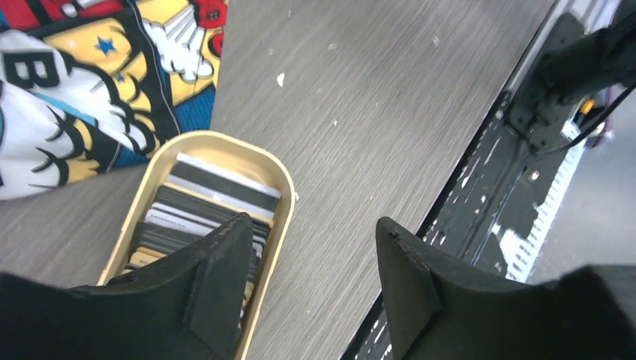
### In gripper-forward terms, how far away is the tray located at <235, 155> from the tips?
3.8 in

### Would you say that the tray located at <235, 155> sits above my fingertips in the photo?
yes

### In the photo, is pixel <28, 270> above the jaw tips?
no

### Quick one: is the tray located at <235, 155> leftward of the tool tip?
yes

